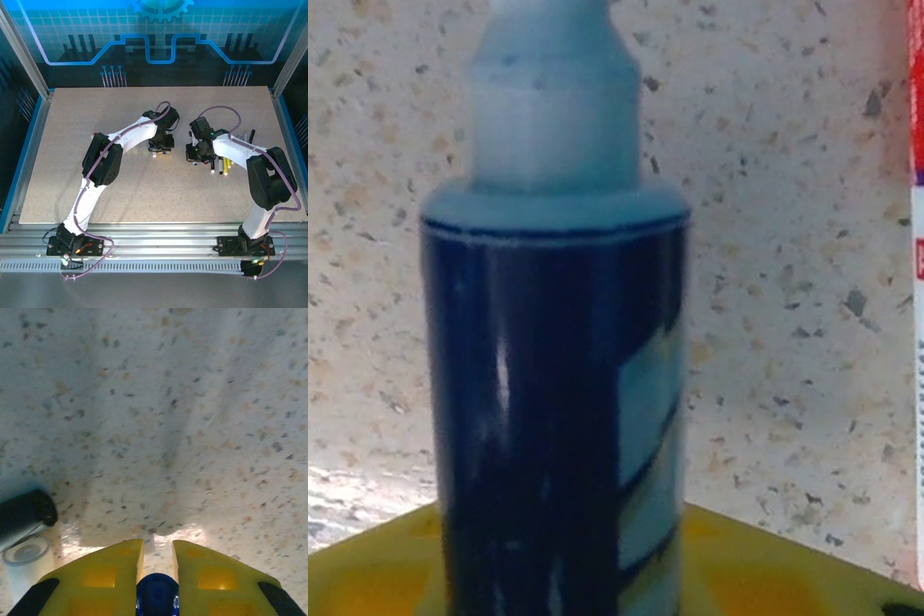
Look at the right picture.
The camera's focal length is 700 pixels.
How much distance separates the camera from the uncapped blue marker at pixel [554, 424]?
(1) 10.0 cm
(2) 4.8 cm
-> (2) 4.8 cm
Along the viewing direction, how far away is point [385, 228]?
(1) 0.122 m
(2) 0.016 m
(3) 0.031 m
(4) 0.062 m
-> (1) 0.122 m
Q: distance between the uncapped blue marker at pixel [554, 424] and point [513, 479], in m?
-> 0.005 m
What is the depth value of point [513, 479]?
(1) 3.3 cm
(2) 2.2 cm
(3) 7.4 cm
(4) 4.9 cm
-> (4) 4.9 cm
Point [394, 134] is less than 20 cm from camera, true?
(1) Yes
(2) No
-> (1) Yes
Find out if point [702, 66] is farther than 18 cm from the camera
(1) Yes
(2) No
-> (2) No
